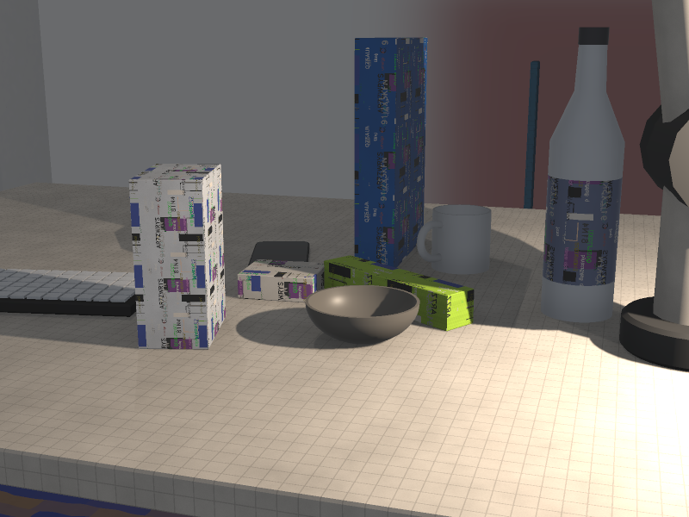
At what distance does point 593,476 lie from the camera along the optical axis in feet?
2.044

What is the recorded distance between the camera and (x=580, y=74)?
3.028ft

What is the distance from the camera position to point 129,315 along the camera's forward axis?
972 millimetres

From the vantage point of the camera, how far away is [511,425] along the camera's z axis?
705mm

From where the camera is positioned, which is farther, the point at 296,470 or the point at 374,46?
the point at 374,46

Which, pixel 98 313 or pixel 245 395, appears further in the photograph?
pixel 98 313

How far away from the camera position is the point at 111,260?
1216 mm

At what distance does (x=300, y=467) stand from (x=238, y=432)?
0.076 metres

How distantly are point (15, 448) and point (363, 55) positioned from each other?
2.102 ft

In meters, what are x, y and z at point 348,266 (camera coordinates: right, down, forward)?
(0.004, 0.009, 1.031)

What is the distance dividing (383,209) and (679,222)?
1.345 ft

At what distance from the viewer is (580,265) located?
3.086 ft

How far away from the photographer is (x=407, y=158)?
3.934 feet

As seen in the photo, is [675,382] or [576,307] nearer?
[675,382]

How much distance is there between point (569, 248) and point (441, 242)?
0.774 feet

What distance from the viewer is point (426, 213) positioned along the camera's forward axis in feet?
5.036

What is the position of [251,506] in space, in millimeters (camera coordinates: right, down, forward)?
(-63, 167, 612)
